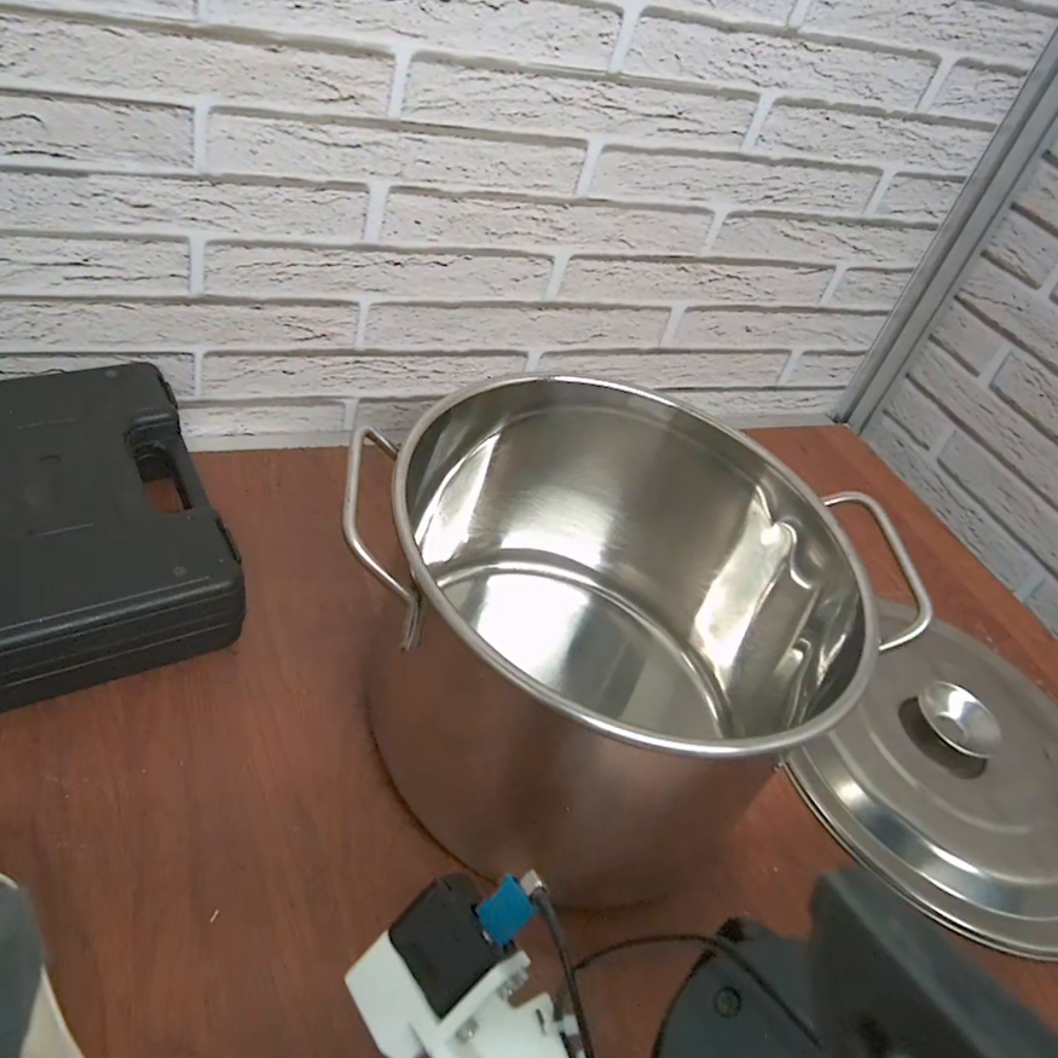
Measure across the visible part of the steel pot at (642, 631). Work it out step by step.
Physical size ≈ 29.8 cm
Opposite edges: (398, 787), (732, 431)
Apparent size = √((732 − 398)² + (787 − 431)²) = 488 px
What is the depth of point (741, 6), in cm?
61.2
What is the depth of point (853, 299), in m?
0.832
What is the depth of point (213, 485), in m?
0.634
